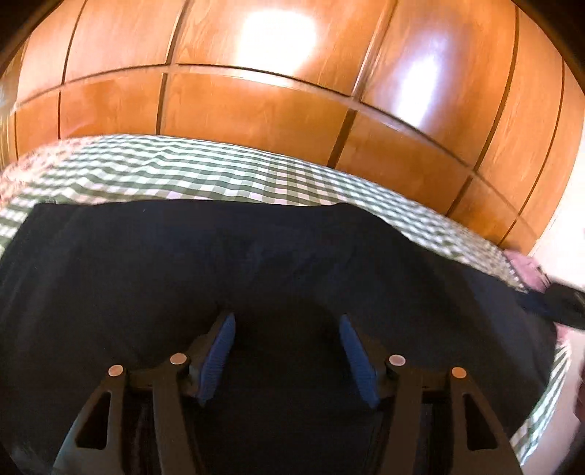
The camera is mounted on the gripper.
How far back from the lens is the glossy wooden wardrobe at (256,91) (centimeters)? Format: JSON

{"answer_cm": 35.4}

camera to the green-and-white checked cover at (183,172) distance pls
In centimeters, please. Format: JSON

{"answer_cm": 25.1}

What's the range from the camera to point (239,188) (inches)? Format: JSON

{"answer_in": 10.0}

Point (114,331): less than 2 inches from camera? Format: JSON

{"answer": false}

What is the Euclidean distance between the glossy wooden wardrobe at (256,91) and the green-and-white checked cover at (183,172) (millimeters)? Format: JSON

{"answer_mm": 248}

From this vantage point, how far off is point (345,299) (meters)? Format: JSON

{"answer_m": 0.141}

